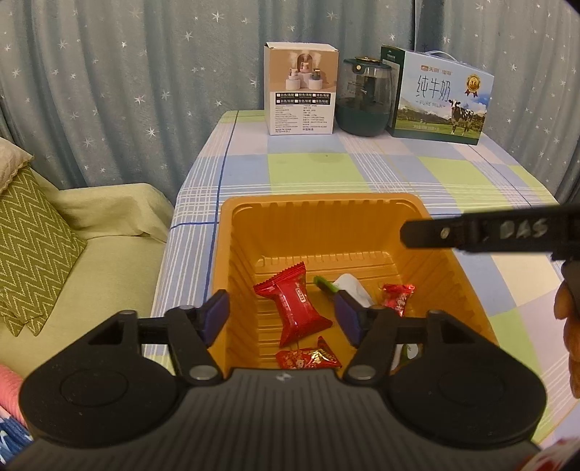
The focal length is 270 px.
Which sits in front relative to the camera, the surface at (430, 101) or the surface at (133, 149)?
the surface at (430, 101)
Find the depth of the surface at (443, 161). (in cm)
47.5 cm
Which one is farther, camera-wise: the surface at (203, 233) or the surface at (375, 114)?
the surface at (375, 114)
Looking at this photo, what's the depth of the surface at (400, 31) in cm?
49.7 cm
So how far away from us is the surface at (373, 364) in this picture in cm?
6.3 cm
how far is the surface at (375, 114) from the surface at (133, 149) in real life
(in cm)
74.5 cm
